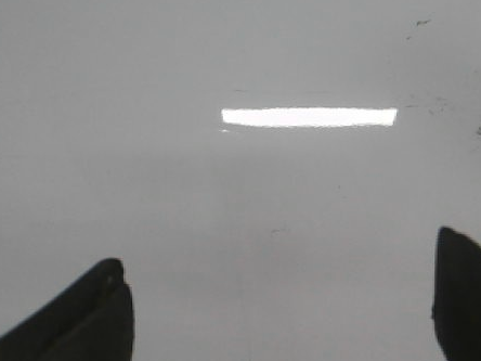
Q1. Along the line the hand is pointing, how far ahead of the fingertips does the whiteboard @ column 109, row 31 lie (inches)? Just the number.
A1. 11.1

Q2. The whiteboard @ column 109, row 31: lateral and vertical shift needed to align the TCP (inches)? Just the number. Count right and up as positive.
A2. [-4.8, +0.6]

